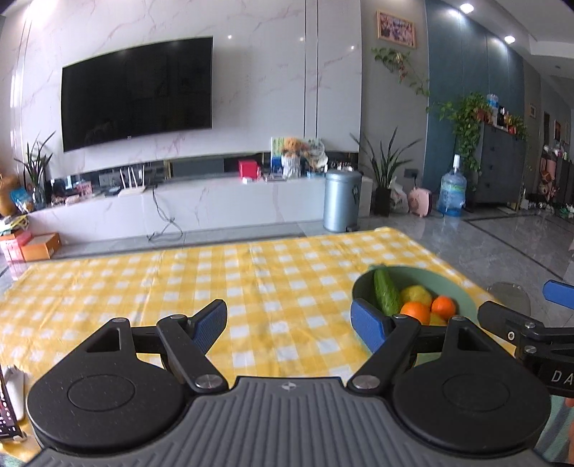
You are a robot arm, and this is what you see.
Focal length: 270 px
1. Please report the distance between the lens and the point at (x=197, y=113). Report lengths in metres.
1.64 m.
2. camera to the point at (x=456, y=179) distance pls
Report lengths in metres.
2.12 m.
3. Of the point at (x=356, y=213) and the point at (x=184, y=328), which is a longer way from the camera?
The point at (x=356, y=213).
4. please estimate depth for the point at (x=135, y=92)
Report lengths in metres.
1.44 m.
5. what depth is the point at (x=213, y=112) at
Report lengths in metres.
1.76 m.
